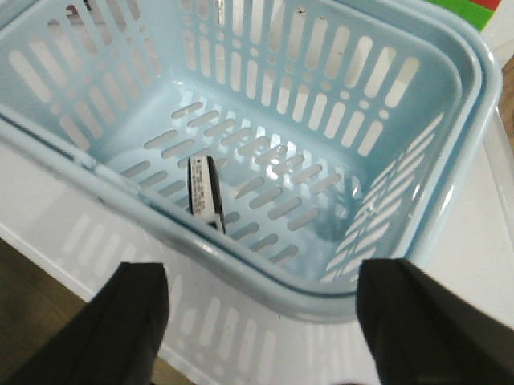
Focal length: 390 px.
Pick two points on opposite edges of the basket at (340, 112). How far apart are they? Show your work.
Actual size ≈ 23.2 cm
Edges: (39, 160), (470, 160)
Size in pixels = 470 - 39 = 431 px
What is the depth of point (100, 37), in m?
0.335
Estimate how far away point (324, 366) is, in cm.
34.1
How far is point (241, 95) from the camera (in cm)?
43.4
